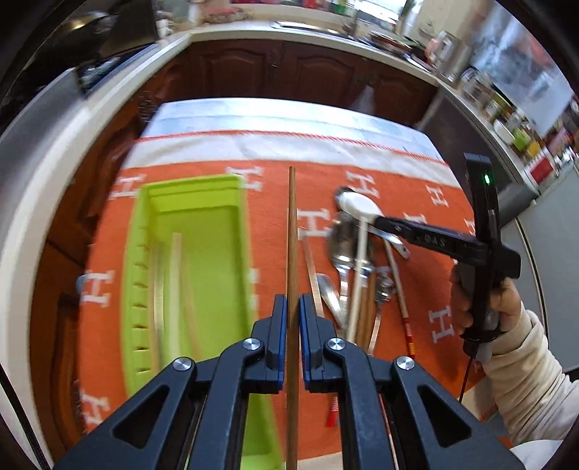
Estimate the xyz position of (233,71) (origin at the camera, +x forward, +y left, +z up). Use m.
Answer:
(0.647, 0.209, 0.676)

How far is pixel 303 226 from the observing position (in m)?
0.264

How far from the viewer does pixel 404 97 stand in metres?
0.762

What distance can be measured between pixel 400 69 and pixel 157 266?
108.3cm

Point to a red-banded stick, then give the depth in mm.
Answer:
(400, 289), 243 mm

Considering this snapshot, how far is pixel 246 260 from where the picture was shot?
18.4cm

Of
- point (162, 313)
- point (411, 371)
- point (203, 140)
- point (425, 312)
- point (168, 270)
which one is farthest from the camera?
point (203, 140)

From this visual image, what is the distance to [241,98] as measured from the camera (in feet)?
1.289

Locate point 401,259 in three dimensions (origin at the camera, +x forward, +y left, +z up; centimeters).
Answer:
(26.6, -14.9, -1.8)

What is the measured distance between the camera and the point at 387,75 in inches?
26.51

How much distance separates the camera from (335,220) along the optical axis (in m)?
0.250

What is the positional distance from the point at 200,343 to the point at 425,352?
257mm

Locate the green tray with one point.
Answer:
[235, 202]

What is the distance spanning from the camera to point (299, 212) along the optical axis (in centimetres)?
27.2

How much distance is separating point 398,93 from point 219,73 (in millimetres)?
778

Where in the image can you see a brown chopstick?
(291,246)

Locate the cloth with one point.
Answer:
(275, 202)

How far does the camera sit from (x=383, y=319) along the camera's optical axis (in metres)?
0.227

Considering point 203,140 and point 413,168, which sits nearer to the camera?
point 203,140

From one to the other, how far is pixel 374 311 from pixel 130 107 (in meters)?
0.573

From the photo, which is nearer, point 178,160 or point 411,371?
point 411,371
